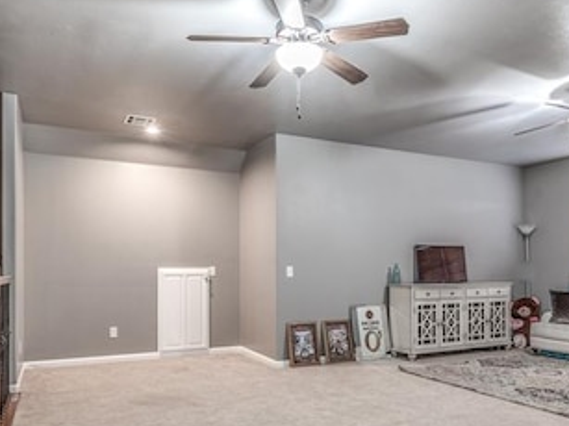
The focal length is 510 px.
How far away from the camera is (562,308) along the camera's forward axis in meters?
6.07

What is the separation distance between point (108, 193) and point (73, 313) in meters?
1.40

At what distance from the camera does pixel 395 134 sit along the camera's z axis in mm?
5749

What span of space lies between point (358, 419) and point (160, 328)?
3.15 m

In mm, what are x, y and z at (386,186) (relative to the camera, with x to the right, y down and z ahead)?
(1274, -305, 6384)

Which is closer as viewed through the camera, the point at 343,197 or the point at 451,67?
the point at 451,67

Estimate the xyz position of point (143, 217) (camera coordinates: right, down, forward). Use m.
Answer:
(-1.64, 0.08, 6.04)

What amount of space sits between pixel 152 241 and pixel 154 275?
394 millimetres

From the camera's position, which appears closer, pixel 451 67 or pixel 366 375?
pixel 451 67

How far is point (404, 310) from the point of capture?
5832 mm

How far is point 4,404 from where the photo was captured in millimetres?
3897

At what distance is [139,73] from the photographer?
3996 mm

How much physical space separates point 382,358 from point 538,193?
3.43m

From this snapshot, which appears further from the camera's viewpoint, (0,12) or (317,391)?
(317,391)

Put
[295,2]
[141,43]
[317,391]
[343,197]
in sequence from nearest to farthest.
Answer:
[295,2] < [141,43] < [317,391] < [343,197]

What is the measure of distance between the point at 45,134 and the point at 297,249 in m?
2.89

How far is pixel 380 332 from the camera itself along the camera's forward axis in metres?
5.94

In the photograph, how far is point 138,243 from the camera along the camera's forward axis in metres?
5.98

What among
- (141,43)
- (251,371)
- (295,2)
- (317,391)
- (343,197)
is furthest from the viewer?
(343,197)

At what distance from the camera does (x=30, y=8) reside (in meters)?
3.07

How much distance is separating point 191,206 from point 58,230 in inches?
59.7

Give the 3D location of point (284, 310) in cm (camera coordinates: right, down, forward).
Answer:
(0, 109, 551)

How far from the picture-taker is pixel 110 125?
5341 millimetres
